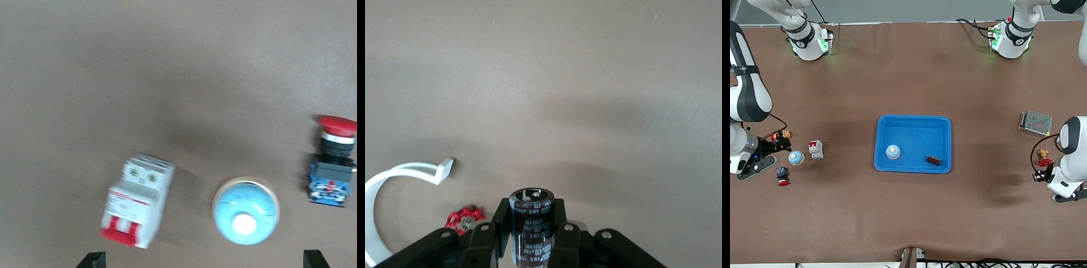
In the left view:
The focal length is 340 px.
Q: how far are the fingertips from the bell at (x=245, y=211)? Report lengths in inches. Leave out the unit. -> 5.4
